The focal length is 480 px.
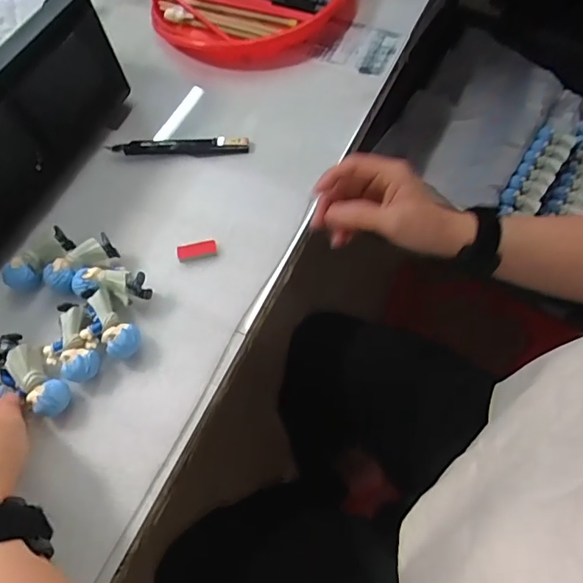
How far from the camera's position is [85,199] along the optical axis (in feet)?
1.48

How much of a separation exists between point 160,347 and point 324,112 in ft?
0.98

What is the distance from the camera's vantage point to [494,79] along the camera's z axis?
0.77 metres

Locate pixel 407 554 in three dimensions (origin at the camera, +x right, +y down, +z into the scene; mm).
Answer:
(85, 194, 356)

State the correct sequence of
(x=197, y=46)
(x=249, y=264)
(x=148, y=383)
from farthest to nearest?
(x=197, y=46), (x=249, y=264), (x=148, y=383)

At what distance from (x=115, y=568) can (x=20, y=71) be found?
41.0cm

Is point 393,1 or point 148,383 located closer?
point 148,383

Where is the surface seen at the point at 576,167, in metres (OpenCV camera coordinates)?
(0.435, -0.190, 0.741)

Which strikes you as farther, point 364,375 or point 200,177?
point 364,375

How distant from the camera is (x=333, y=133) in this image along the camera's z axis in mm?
511

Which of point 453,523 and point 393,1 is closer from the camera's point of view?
point 453,523

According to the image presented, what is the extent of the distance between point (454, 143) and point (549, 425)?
53.4cm

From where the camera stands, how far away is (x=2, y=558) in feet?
0.78

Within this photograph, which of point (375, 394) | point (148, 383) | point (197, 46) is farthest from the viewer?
point (375, 394)

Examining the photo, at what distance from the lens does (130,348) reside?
37.2 centimetres

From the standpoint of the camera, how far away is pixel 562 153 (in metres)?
0.72

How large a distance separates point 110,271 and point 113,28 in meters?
0.39

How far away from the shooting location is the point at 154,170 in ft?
1.55

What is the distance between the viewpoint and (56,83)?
0.45 m

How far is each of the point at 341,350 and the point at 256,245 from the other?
293 millimetres

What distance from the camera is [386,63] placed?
1.726 feet

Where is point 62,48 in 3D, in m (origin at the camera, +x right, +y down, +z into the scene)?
(-0.207, -0.219, 0.437)

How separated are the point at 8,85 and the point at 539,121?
0.73 meters
